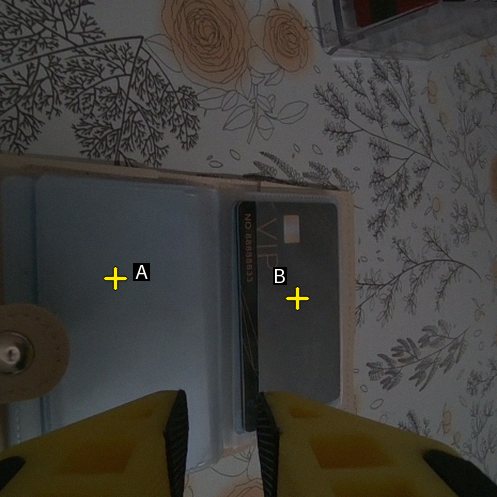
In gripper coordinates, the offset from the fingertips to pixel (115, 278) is 32 mm to the left, 12 mm up and 40 mm forward.
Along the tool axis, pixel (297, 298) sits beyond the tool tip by 74 mm.
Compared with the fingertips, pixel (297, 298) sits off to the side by 30 mm to the right.
